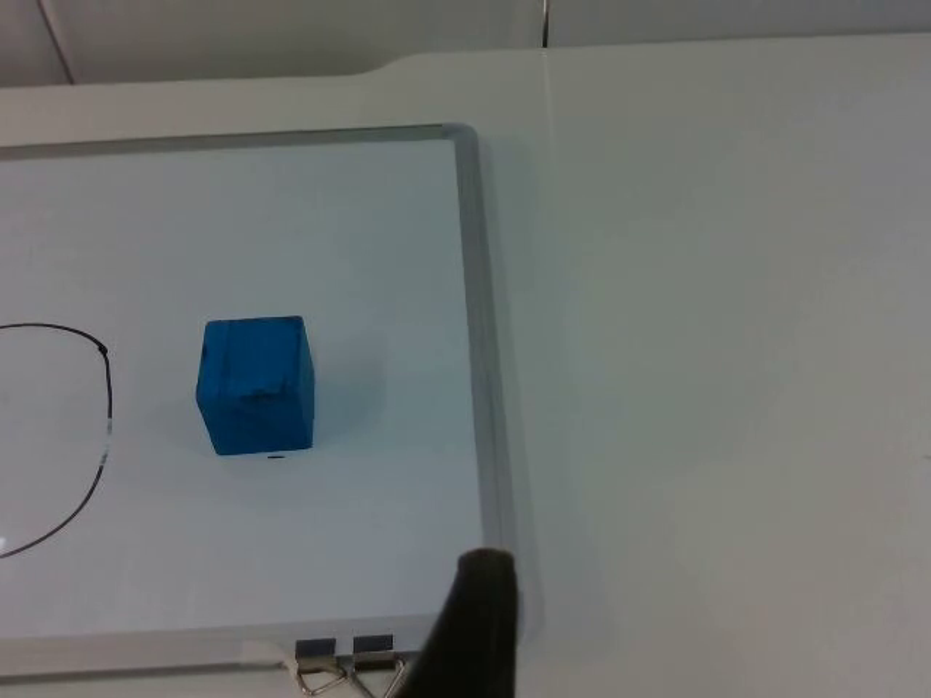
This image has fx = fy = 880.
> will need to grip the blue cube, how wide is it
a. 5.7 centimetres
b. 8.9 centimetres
a
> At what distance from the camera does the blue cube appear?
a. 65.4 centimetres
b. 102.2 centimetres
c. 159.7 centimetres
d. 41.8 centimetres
d
